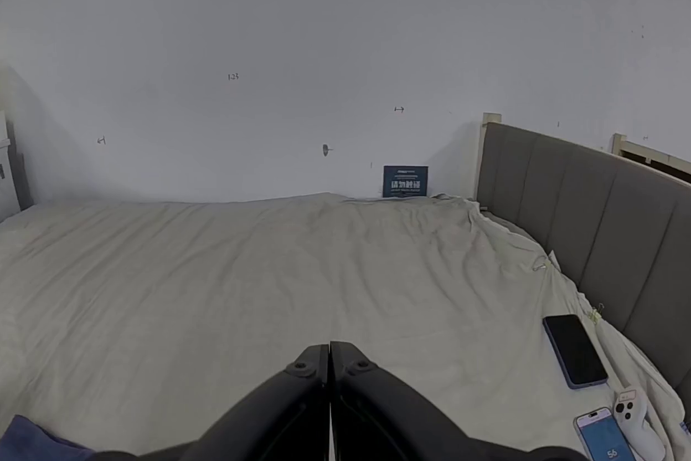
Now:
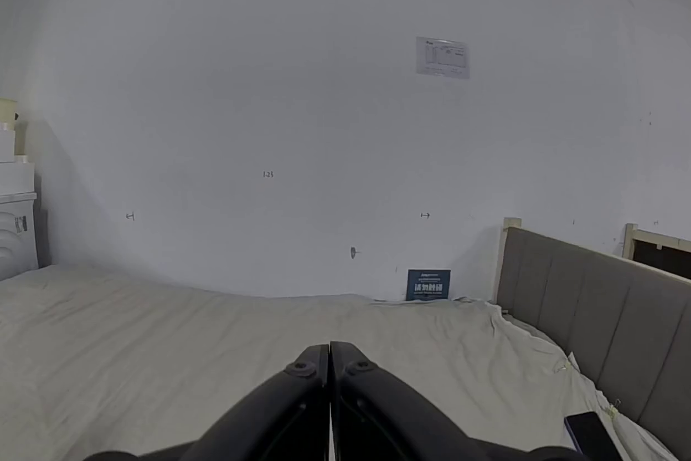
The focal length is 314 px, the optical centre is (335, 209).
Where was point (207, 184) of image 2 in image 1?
[172, 94]
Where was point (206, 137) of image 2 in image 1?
[168, 47]
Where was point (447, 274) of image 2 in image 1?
[424, 171]
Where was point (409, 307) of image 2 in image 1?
[385, 204]
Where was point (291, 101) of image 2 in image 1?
[252, 1]
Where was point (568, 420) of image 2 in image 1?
[547, 321]
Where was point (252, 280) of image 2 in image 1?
[225, 187]
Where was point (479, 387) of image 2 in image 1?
[451, 280]
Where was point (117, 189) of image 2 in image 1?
[86, 116]
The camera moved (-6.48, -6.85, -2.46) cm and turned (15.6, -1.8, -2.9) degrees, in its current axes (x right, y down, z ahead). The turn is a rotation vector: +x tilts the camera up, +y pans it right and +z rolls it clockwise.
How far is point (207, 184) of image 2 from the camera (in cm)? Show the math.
Match in image 1: (172, 94)
Lens distortion: too large to triangulate
Depth ≈ 119.8 cm
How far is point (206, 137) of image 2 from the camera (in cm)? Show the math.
Match in image 1: (168, 47)
Lens distortion: too large to triangulate
Depth ≈ 118.2 cm
